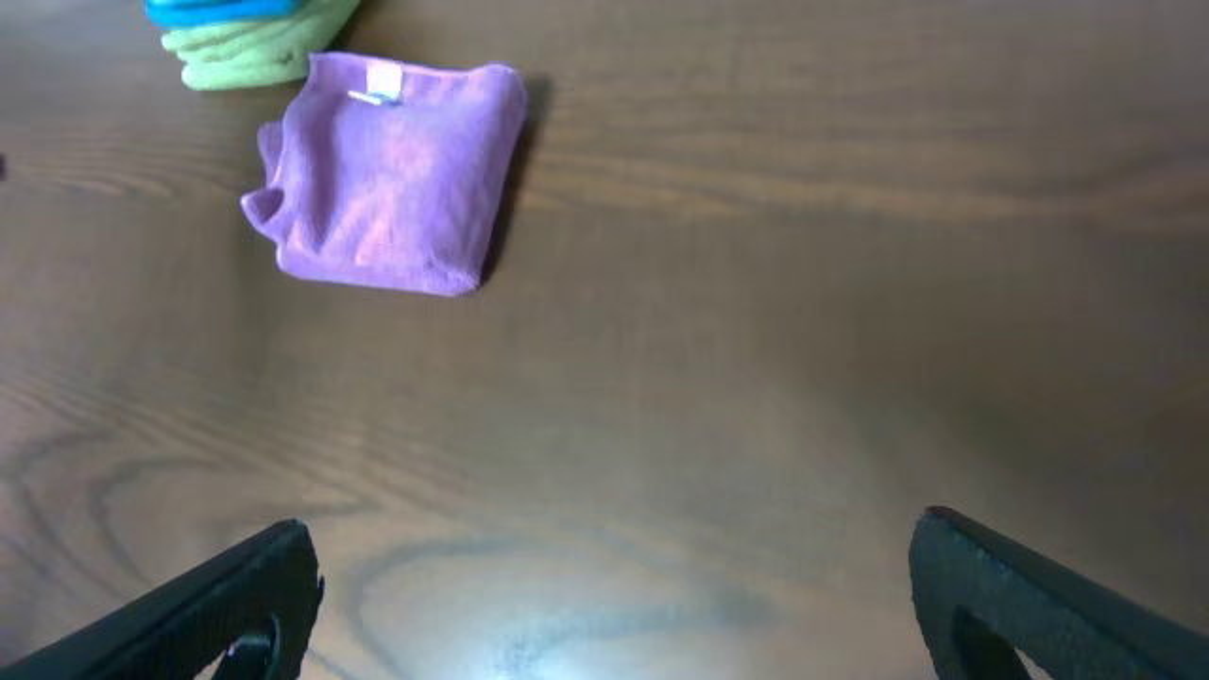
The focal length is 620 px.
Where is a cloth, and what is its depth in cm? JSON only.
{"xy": [374, 204], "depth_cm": 33.4}
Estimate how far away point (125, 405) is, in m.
0.40
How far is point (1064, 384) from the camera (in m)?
0.23
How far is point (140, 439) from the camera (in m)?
0.38
